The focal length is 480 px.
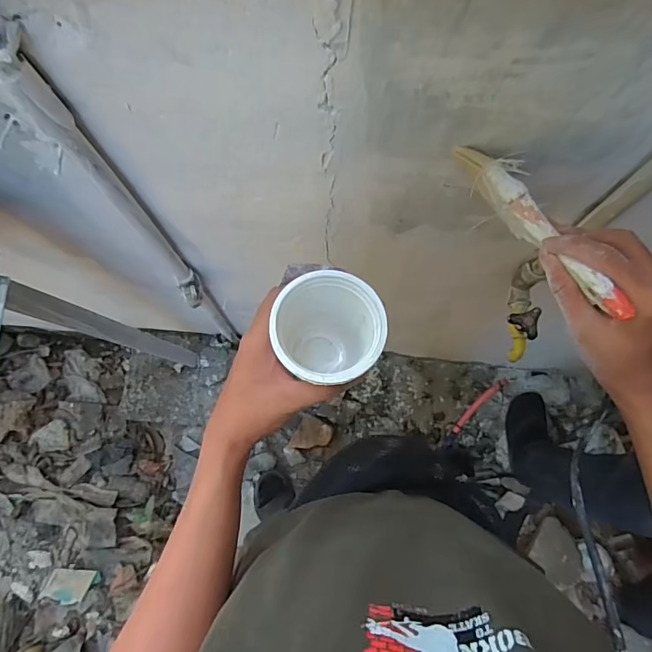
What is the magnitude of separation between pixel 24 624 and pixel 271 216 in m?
1.468

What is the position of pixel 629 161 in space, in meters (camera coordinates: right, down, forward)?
(0.281, -0.152, 0.441)

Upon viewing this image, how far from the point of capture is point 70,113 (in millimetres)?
421

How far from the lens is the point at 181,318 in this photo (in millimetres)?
1306

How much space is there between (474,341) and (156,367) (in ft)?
3.091

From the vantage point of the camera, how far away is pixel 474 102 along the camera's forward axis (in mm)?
381

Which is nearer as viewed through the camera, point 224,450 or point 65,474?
point 224,450

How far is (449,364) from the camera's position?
1.433m

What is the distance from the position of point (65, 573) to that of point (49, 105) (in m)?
1.454

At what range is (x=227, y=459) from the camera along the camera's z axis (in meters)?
0.376

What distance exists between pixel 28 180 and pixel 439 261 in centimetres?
109.6

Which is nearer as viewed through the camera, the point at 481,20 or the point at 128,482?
the point at 481,20

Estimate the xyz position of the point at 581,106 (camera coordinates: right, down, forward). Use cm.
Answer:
(20.6, -17.7, 38.3)

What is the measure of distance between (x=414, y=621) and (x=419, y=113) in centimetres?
37.2

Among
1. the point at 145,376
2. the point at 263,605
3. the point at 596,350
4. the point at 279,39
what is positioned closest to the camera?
the point at 263,605

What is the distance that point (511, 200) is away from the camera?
0.393 metres

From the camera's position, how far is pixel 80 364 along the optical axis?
151.9cm

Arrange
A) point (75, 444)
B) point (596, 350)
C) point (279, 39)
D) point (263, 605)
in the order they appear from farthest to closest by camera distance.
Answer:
point (75, 444)
point (596, 350)
point (279, 39)
point (263, 605)

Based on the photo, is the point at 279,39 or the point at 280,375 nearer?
the point at 279,39

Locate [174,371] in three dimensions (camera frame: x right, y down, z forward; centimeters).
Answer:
(-42.6, 12.8, 133.6)

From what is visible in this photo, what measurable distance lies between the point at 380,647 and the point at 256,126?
39.6cm

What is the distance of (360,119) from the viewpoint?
1.342 feet

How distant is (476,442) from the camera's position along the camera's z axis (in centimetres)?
142.1
